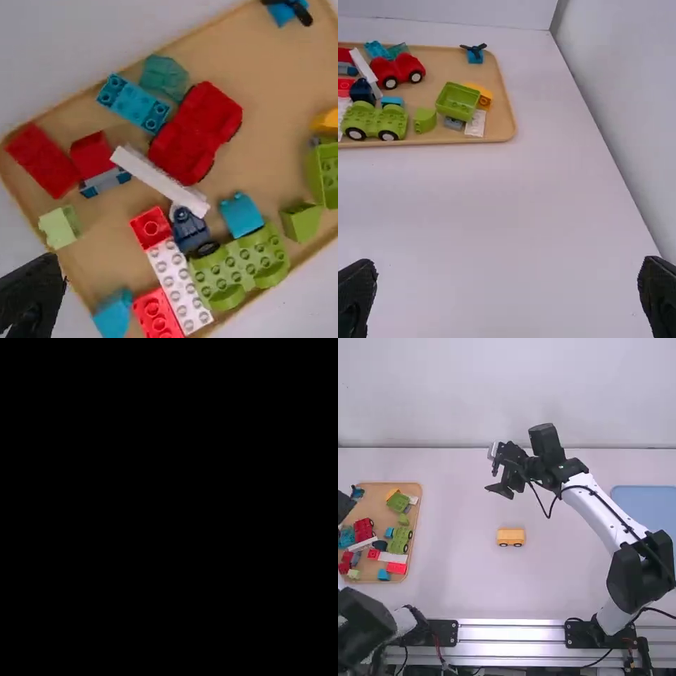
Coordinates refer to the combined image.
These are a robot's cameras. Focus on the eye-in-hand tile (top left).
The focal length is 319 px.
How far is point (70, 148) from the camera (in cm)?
30.8
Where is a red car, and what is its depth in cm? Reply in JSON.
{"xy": [195, 132], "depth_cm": 30.6}
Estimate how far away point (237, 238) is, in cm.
31.1
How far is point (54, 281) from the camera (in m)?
0.090
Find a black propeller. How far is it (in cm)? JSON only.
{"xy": [298, 8], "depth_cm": 33.4}
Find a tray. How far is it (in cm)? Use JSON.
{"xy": [275, 75], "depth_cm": 35.3}
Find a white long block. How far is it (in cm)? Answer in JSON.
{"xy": [158, 179], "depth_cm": 28.4}
